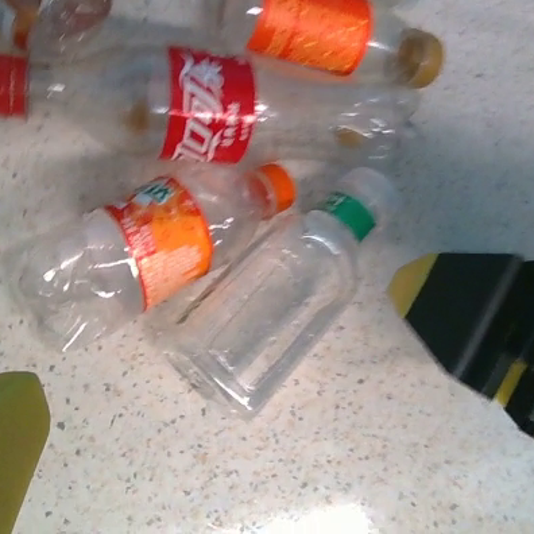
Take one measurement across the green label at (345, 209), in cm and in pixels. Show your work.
Physical size ≈ 3.2 cm
Edges: (329, 195), (370, 230)
Size in pixels = √((370 − 329)² + (230 − 195)²) = 54 px
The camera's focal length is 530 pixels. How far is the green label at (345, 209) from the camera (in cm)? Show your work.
Distance from the camera = focal length × physical size / size in pixels = 530 × 3.2 / 54 = 31.4 cm
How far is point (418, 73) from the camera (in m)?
0.368
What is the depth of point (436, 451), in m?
0.350
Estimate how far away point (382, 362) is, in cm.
34.7
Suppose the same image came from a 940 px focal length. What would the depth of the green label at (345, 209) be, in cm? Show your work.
Distance from the camera = focal length × physical size / size in pixels = 940 × 3.2 / 54 = 55.7 cm
